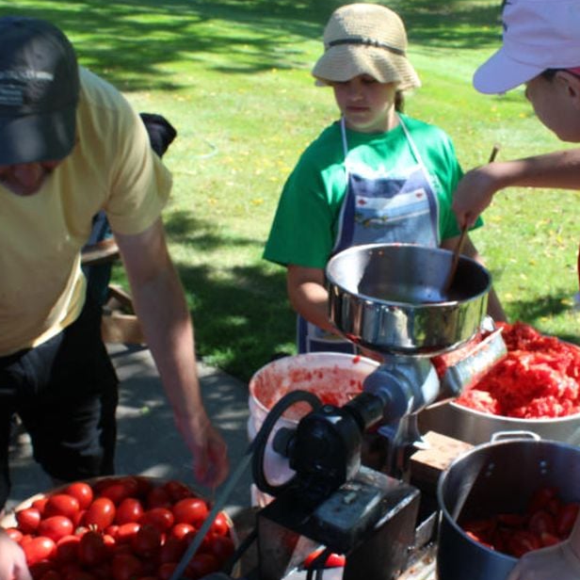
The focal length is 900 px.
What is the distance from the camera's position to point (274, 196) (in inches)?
304

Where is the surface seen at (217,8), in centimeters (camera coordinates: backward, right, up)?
(-1900, -153, 592)

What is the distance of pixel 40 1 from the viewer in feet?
56.1

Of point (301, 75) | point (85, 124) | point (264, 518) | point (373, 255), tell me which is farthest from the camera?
point (301, 75)

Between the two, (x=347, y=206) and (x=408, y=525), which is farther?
(x=347, y=206)

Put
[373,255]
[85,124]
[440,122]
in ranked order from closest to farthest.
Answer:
[373,255]
[85,124]
[440,122]

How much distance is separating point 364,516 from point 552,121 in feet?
2.37

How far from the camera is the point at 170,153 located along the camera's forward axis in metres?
8.99

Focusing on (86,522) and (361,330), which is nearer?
(361,330)

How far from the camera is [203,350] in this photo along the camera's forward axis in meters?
5.01

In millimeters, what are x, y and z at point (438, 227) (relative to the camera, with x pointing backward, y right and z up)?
(-2917, 482, 204)

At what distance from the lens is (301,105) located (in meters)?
11.0

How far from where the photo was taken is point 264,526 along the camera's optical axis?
1507mm

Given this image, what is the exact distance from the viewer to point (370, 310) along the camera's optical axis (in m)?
1.61

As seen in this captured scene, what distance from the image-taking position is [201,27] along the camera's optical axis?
15969 mm

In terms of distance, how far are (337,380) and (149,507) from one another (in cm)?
60

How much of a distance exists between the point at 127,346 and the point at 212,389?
0.63 metres

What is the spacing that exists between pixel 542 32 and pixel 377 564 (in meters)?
0.96

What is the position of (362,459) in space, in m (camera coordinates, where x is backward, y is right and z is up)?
(-1.89, 0.15, -0.36)

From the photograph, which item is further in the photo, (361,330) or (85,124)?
(85,124)

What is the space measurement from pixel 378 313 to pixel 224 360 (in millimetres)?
3348

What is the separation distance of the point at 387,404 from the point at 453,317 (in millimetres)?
197

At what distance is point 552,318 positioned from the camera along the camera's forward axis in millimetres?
5458
